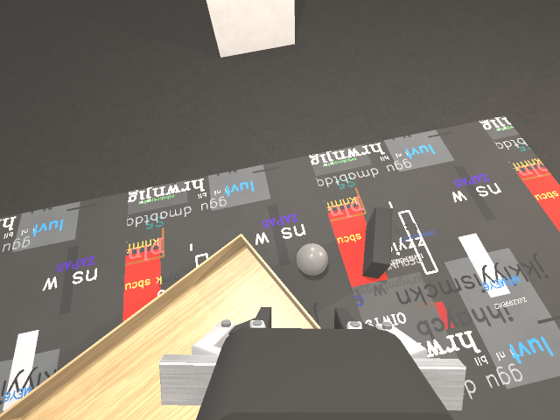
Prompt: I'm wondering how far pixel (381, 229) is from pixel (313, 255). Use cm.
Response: 9

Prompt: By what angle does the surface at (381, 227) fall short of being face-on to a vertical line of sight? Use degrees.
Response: 0

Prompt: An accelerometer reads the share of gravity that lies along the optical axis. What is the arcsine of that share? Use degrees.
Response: 62

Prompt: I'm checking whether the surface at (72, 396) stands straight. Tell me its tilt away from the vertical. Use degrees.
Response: 90

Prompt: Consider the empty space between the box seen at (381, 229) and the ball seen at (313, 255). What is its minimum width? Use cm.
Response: 5

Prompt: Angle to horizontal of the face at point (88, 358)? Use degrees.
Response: 89

